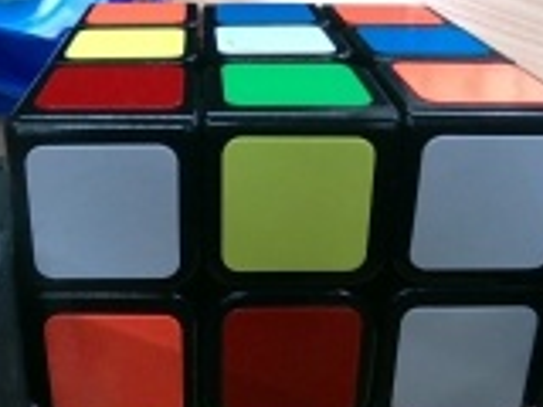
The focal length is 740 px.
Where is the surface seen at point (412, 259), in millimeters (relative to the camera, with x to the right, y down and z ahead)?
(13, 5, 73)

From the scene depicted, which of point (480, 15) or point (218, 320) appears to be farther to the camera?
point (480, 15)

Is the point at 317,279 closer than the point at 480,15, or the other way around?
the point at 317,279

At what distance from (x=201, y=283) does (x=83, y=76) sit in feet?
0.079

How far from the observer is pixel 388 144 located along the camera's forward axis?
6.8 cm

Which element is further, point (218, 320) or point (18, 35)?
point (18, 35)

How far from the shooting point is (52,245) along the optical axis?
6.9 centimetres

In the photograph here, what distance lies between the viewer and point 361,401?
3.15 inches

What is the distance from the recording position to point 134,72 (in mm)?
73

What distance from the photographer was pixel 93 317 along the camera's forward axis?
73mm

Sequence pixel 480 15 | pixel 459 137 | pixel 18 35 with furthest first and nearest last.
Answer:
pixel 480 15
pixel 18 35
pixel 459 137

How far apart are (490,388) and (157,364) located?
35 millimetres

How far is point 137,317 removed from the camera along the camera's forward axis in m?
0.074

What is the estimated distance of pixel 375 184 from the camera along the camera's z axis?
0.069 meters

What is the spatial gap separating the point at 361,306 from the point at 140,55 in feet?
0.115

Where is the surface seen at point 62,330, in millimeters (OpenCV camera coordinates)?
(-21, 13, 74)

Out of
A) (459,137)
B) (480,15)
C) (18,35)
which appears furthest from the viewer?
(480,15)

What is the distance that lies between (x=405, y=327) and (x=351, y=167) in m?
0.019

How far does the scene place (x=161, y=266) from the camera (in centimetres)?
7.1

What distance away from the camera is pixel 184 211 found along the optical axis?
6.9cm

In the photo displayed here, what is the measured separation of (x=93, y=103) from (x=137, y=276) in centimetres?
1.8

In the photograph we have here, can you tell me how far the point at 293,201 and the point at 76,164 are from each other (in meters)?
0.020

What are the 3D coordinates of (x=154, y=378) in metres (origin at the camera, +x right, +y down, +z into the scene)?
(-0.012, 0.018, 0.077)
